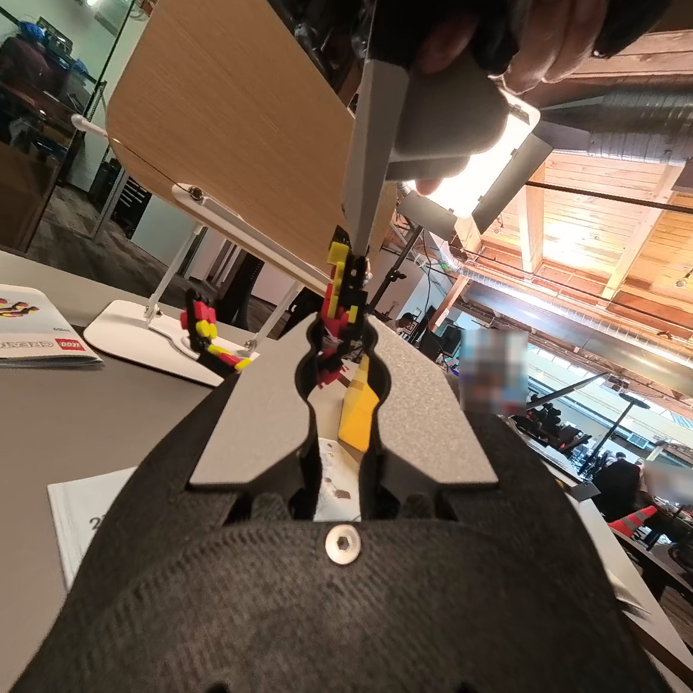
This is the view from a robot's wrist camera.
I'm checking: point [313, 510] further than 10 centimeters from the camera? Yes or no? Yes
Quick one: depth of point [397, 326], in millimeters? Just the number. 4659
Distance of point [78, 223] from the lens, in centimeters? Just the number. 332.5
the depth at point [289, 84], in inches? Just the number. 12.9
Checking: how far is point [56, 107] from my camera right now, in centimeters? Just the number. 382.8
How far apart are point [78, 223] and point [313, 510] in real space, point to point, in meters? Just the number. 4.607
